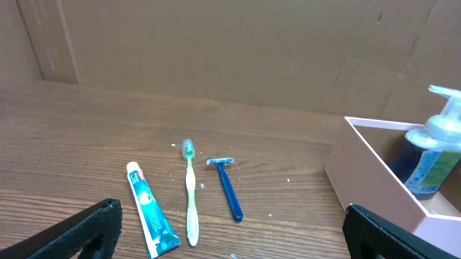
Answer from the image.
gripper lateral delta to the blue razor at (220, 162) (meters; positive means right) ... -0.017
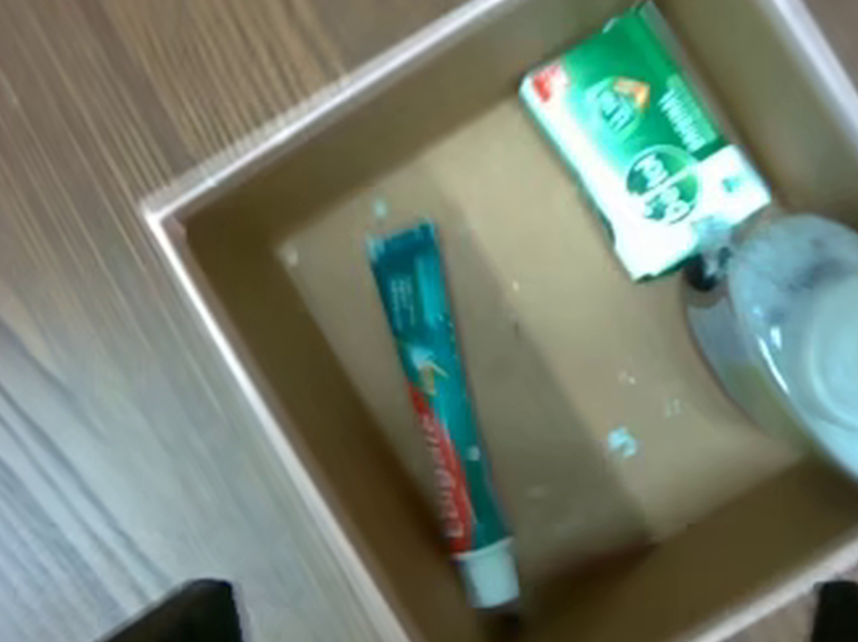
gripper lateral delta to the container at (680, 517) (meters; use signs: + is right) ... 0.065
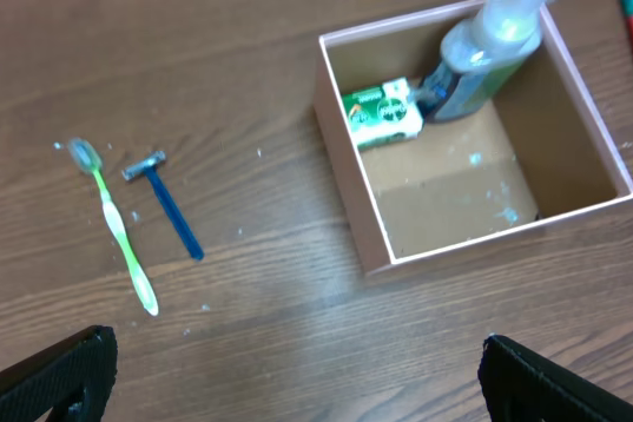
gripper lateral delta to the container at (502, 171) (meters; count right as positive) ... 0.207
